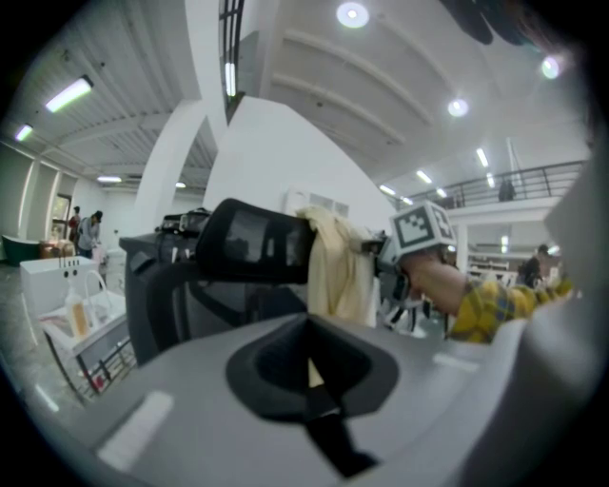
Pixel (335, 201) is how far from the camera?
213.1 cm
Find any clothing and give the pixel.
(338, 271)
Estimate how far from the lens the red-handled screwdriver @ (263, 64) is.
The camera can't see the red-handled screwdriver from here.
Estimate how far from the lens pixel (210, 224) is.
20.9 cm
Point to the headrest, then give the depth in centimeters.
(252, 243), 28.0 cm
